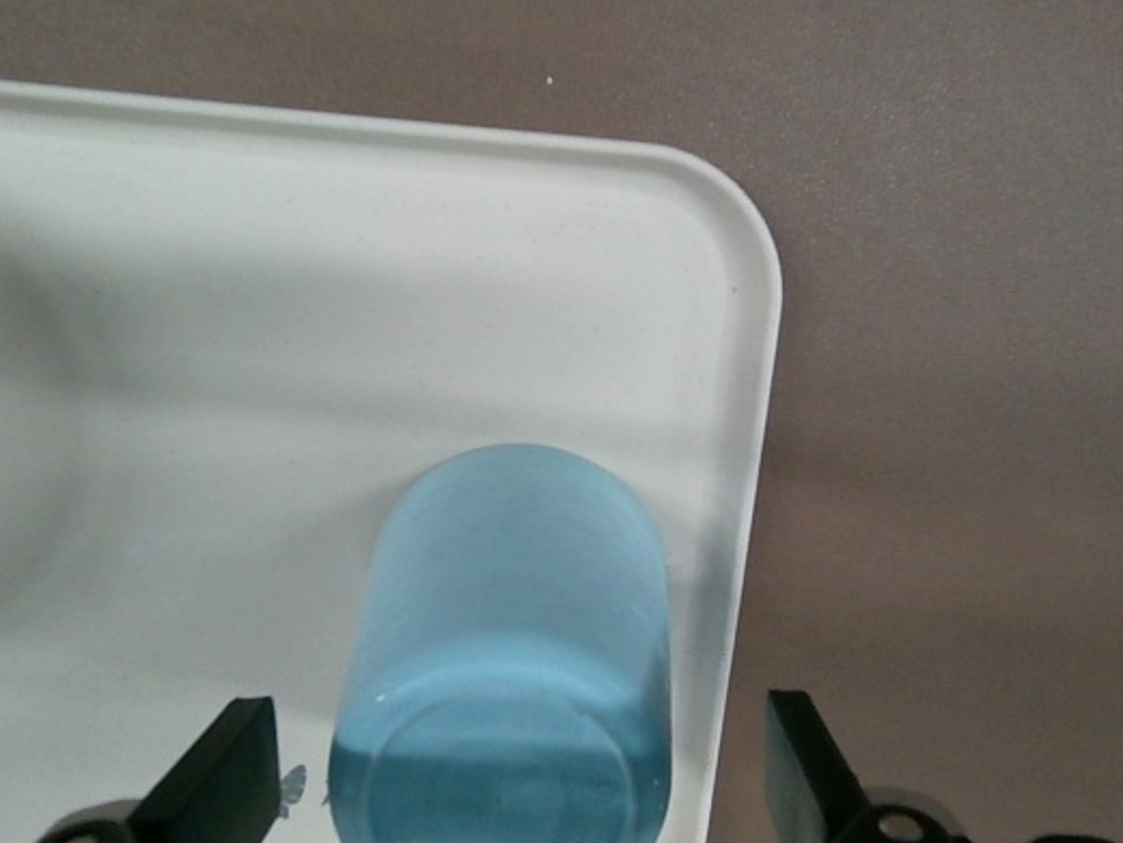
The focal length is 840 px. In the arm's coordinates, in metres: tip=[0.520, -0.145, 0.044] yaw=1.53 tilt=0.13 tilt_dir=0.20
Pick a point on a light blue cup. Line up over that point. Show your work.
Light blue cup: at (509, 697)
Going straight down, the gripper lands at: (525, 711)
Error right in the picture ≈ 0.000 m
Error up in the picture ≈ 0.026 m
Picture right, in the arm's axes = (cos(yaw), sin(yaw)) = (cos(1.53), sin(1.53)) = (0.041, 0.999)
Picture up, in the arm's axes = (-sin(yaw), cos(yaw)) = (-0.999, 0.041)
Move = error right × picture right + error up × picture up = 0.000 × (0.041, 0.999) + 0.026 × (-0.999, 0.041) = (-0.026, 0.001) m
Target = tip + move = (0.520, -0.145) + (-0.026, 0.001) = (0.494, -0.144) m
Distance to move = √((-0.026)² + 0.001²) = 0.026 m
Already lined up (within 0.02 m)? 0.026 ≥ 0.02, so no
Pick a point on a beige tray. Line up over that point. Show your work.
Beige tray: at (315, 300)
Going straight down, the gripper lands at: (525, 711)
Error right in the picture ≈ -0.048 m
Error up in the picture ≈ 0.076 m
Picture right, in the arm's axes = (cos(yaw), sin(yaw)) = (cos(1.53), sin(1.53)) = (0.041, 0.999)
Picture up, in the arm's axes = (-sin(yaw), cos(yaw)) = (-0.999, 0.041)
Move = error right × picture right + error up × picture up = -0.048 × (0.041, 0.999) + 0.076 × (-0.999, 0.041) = (-0.078, -0.045) m
Target = tip + move = (0.520, -0.145) + (-0.078, -0.045) = (0.442, -0.190) m
Distance to move = √((-0.078)² + (-0.045)²) = 0.090 m
Already lined up (within 0.02 m)? 0.090 ≥ 0.02, so no
